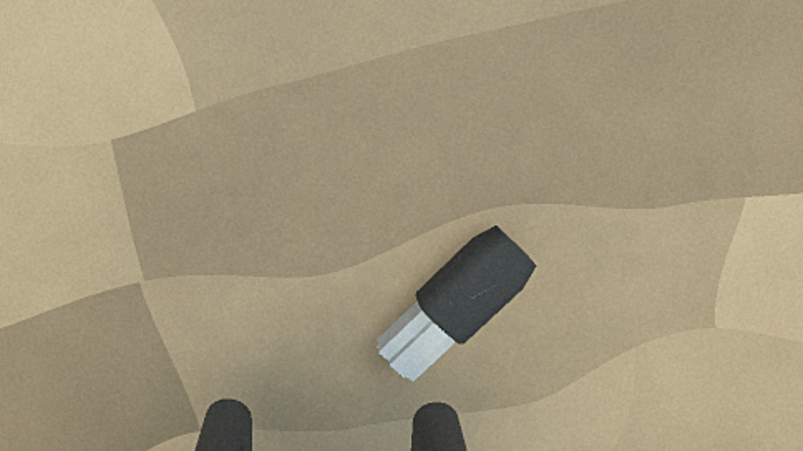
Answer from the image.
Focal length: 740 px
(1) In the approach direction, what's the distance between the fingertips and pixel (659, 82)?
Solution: 4.2 centimetres.
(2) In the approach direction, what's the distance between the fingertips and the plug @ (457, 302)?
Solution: 2.6 centimetres.
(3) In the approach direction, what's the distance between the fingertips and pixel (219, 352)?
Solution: 3.6 centimetres.
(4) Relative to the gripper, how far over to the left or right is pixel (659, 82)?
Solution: Estimate: 7.5 centimetres to the right.
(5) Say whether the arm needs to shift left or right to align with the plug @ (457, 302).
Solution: Going by the photo, right.
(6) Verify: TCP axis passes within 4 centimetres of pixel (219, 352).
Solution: yep
